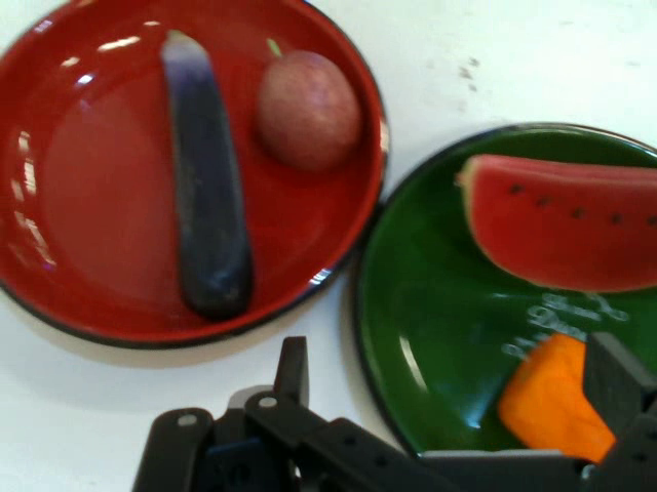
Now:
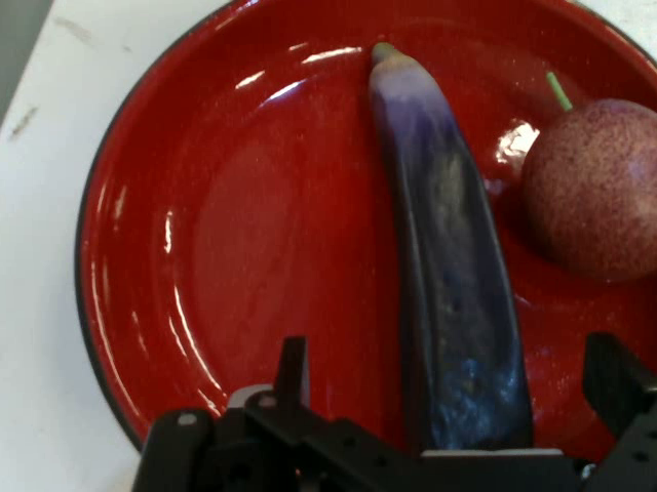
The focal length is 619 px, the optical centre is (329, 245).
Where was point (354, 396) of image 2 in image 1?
[155, 260]
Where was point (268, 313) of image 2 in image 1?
[97, 213]
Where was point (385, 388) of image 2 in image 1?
[176, 253]
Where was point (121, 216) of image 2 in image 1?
out of view
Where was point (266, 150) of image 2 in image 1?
[98, 107]
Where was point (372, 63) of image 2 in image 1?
[172, 45]
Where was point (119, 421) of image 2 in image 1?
out of view
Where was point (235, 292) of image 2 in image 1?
[74, 201]
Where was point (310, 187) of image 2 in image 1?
[129, 130]
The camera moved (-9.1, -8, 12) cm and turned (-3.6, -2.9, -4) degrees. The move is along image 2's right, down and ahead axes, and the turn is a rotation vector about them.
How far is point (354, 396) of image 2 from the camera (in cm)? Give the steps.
In image 1: (155, 260)
Lens distortion: small
With the camera's turn undone = (155, 260) rotated by (3.6, 2.9, 4) degrees = (189, 210)
Disparity in y = 210 − 396 = -186 px
Pixels from centre = 210 − 245 = -35 px
Depth = (focal length × move down − pixels from centre × move ahead) ÷ disparity = (619 × (-8) − (-35) × 12) ÷ (-186) = (-4952 − (-420)) ÷ (-186) = -4532 ÷ (-186) = 24.4 cm
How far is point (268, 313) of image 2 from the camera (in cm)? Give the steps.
In image 1: (97, 213)
Lens distortion: small
With the camera's turn undone = (97, 213) rotated by (3.6, 2.9, 4) degrees = (135, 160)
Disparity in y = 160 − 313 = -153 px
Pixels from centre = 160 − 245 = -85 px
Depth = (focal length × move down − pixels from centre × move ahead) ÷ disparity = (619 × (-8) − (-85) × 12) ÷ (-153) = (-4952 − (-1020)) ÷ (-153) = -3932 ÷ (-153) = 25.7 cm
